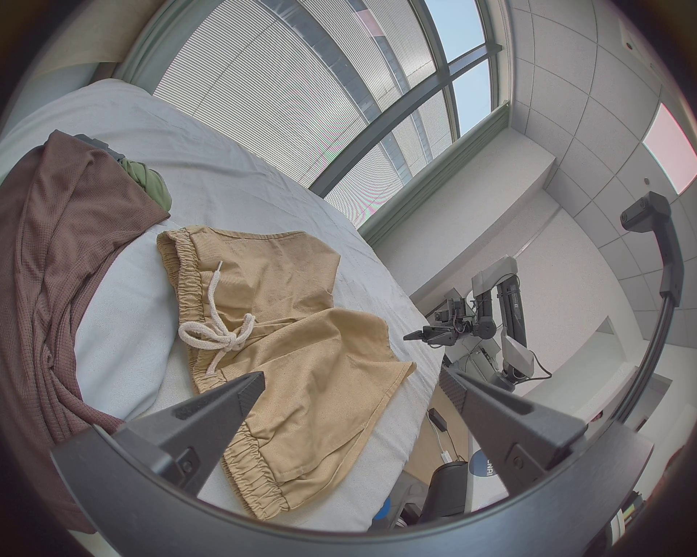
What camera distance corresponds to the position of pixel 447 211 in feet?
6.67

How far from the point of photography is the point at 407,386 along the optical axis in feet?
1.46

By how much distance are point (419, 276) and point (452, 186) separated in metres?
1.21

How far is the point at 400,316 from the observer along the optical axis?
797 mm

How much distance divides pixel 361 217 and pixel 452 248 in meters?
1.12

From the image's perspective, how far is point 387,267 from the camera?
7.649ft

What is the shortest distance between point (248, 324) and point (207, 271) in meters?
0.08

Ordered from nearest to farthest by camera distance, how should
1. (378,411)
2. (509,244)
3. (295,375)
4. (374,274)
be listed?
1. (295,375)
2. (378,411)
3. (374,274)
4. (509,244)

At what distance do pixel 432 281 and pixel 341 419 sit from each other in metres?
2.33

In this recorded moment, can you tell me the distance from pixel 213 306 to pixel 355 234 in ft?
4.42

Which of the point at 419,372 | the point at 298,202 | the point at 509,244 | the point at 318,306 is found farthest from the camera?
the point at 509,244

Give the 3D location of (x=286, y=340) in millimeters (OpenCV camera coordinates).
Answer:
(-79, 79, 232)

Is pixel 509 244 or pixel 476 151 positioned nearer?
pixel 476 151

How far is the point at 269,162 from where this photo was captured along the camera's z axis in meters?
1.16

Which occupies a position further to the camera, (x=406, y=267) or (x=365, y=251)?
(x=406, y=267)

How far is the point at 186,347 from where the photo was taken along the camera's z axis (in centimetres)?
15.9

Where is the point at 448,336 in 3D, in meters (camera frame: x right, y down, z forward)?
(0.260, 0.147, 0.438)

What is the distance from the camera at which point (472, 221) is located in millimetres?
1897

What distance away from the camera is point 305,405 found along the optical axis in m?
0.17

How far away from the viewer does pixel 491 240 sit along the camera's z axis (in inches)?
91.63

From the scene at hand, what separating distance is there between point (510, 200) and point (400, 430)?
8.443 feet

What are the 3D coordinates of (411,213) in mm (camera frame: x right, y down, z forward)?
(804, -835, 2214)

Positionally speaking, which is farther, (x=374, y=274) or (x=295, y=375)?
(x=374, y=274)
